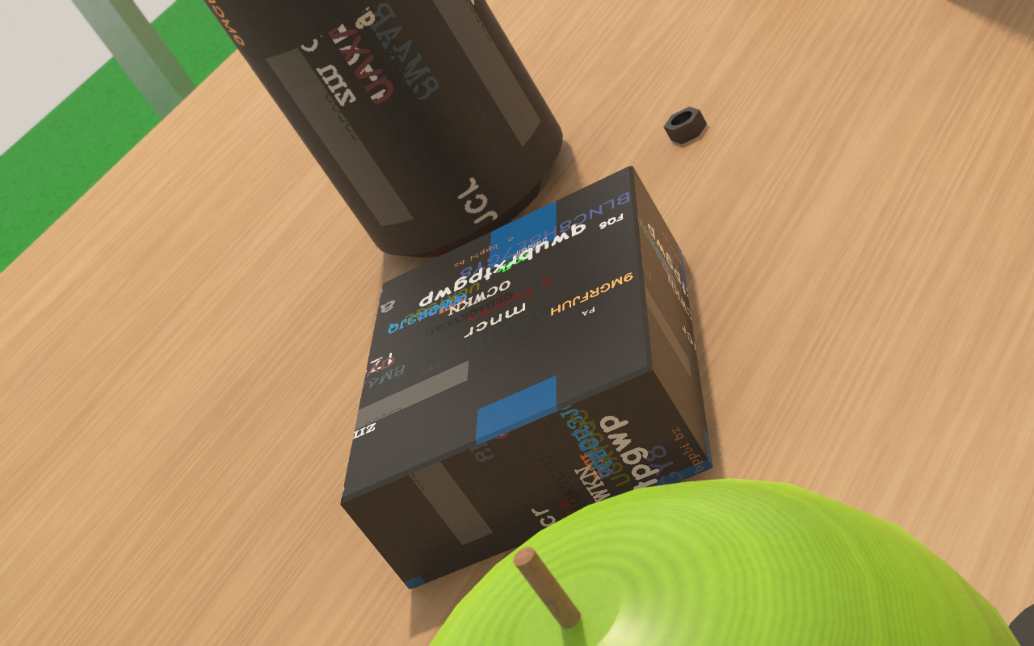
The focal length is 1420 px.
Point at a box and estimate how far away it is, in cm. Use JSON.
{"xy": [526, 383], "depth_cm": 28.3}
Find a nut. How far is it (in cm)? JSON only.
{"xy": [685, 125], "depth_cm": 38.9}
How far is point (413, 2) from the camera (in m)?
0.375
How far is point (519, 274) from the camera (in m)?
0.320
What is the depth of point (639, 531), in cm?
15.8
